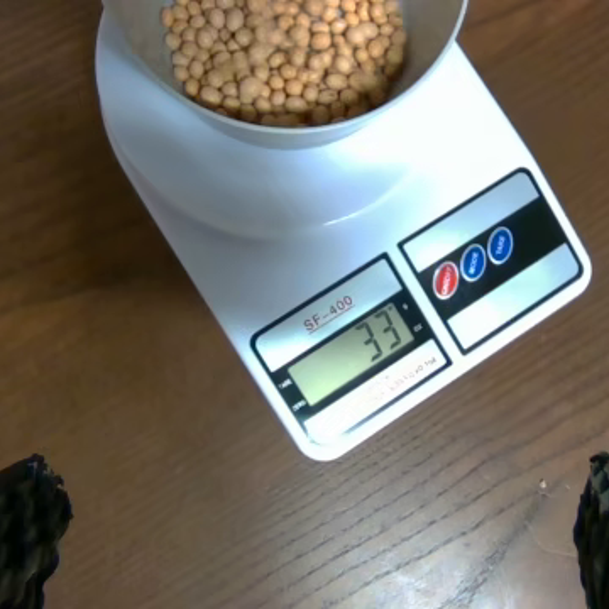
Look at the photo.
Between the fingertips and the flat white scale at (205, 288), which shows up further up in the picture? In the picture, the flat white scale at (205, 288) appears further up.
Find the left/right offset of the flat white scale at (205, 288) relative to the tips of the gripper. Should be 1.9 in left.
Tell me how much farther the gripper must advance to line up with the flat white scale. Approximately 5.1 in.
